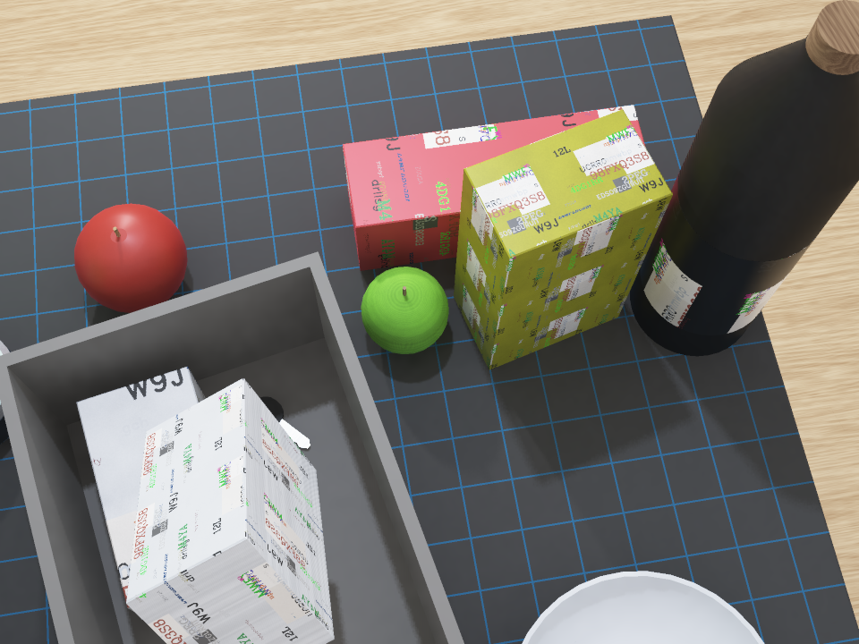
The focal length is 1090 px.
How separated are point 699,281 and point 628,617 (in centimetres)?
21.6

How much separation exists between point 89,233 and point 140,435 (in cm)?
15.5

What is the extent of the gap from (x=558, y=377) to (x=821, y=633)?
235 mm

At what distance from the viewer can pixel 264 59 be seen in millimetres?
1583

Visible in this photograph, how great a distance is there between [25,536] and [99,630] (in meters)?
0.112

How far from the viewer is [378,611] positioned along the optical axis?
2.288 ft

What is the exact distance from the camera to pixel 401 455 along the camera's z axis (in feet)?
2.425

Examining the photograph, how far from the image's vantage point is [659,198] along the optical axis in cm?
61.0

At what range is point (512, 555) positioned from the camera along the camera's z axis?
0.715 meters

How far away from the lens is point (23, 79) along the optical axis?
1.566 m

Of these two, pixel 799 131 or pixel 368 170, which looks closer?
pixel 799 131

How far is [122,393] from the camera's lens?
2.190ft

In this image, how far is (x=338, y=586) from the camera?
0.703m

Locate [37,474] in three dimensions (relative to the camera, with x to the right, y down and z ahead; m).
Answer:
(-0.222, 0.086, 0.618)

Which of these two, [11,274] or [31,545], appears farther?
[11,274]

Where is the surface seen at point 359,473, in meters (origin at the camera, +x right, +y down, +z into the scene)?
(-0.047, 0.101, 0.731)

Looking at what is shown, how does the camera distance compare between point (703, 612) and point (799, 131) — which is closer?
point (799, 131)
